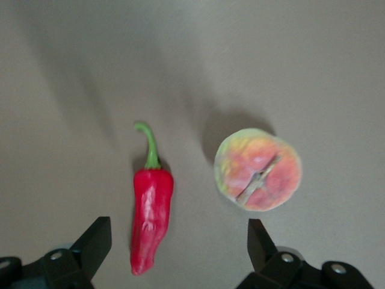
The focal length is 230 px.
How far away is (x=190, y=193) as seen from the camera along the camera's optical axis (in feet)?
0.854

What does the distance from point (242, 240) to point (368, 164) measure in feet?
0.531

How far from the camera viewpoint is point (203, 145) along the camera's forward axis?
0.249 m

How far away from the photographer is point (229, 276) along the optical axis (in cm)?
28.1

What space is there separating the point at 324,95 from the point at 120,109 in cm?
21.0

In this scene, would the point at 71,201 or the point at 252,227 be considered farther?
the point at 71,201

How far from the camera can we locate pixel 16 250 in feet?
0.896

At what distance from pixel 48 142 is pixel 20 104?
46mm

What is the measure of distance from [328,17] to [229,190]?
0.191 metres

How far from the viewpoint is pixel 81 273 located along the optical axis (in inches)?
3.49

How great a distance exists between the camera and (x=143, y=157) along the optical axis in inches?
9.91

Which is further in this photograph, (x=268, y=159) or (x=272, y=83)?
(x=272, y=83)

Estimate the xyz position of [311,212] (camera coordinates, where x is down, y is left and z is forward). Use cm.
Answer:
(7.4, -13.2, 26.3)

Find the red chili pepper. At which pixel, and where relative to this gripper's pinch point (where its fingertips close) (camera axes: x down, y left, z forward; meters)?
(151,211), offset (0.000, 0.032, 0.064)

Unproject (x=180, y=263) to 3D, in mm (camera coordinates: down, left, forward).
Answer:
(138, 16, 277)

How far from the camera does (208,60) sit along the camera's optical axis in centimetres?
23.1

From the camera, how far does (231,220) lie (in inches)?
10.50

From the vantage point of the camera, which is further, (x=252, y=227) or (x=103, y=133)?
(x=103, y=133)
